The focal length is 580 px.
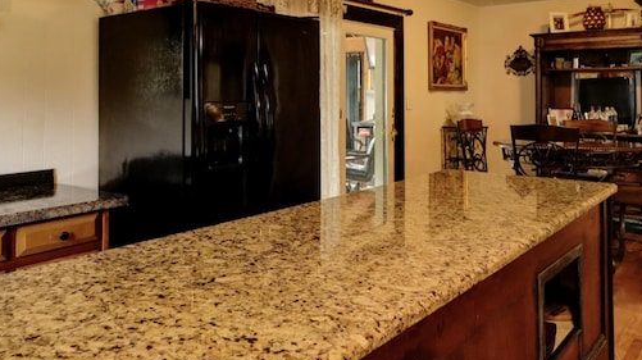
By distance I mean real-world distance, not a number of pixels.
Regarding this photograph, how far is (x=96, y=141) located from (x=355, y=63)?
2.52m

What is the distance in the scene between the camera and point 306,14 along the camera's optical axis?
13.4ft

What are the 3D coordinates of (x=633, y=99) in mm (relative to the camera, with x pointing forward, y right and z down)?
(5670, 2983, -773)

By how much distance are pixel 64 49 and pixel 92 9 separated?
27 centimetres

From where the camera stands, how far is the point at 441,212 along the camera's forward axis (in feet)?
5.02

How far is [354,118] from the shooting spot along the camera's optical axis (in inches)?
192

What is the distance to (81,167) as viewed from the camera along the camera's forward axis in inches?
114

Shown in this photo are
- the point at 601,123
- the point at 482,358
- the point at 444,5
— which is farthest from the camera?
the point at 444,5

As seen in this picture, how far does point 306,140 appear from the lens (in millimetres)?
3177

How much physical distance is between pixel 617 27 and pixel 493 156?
5.79ft

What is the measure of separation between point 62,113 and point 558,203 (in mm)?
2282

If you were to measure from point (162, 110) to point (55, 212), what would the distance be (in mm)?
689

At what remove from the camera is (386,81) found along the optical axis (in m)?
5.19

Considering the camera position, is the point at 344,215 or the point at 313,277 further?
the point at 344,215

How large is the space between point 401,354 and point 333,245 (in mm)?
324

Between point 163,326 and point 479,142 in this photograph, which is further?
point 479,142

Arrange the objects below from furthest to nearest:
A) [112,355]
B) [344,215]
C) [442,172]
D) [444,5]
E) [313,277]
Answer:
[444,5] → [442,172] → [344,215] → [313,277] → [112,355]

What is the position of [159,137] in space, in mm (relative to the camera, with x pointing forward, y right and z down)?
(2647, -740, -194)

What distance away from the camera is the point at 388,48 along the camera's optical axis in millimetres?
5135

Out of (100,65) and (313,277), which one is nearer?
(313,277)

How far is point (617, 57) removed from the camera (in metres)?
5.80

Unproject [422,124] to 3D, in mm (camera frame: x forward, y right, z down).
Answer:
(5704, 983, -537)

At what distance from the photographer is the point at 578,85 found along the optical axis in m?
5.93
